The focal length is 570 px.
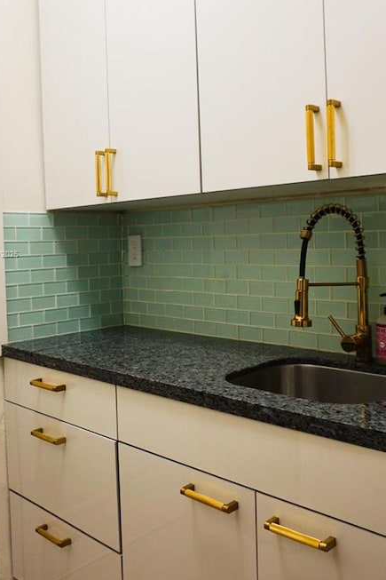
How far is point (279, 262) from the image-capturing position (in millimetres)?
1865

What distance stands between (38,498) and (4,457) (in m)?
0.24

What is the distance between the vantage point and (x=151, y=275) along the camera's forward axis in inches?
91.8

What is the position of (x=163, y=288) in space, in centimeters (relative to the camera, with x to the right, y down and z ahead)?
(-12, -1, 229)

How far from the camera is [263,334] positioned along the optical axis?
6.38 ft

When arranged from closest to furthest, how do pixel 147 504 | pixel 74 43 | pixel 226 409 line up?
pixel 226 409 → pixel 147 504 → pixel 74 43

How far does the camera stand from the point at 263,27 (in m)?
1.39

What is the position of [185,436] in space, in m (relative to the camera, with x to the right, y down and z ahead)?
(-0.02, 0.36, 1.42)

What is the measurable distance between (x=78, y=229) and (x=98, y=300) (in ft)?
1.01

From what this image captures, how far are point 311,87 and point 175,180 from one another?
51cm

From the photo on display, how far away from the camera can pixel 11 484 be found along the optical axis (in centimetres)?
209

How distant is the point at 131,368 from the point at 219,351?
34 centimetres

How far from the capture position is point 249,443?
4.17 ft

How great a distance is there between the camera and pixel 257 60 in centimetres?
141

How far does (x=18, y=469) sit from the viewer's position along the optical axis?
2048 millimetres

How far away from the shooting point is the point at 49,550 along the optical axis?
193cm

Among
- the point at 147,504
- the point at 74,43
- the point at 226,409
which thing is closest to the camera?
the point at 226,409

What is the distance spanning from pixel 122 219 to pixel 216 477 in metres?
1.36

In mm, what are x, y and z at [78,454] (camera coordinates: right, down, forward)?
(-350, 500, 1767)

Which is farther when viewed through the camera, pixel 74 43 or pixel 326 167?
pixel 74 43

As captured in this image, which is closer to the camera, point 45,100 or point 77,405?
point 77,405

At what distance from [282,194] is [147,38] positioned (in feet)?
2.07

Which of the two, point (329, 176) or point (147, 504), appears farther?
point (147, 504)
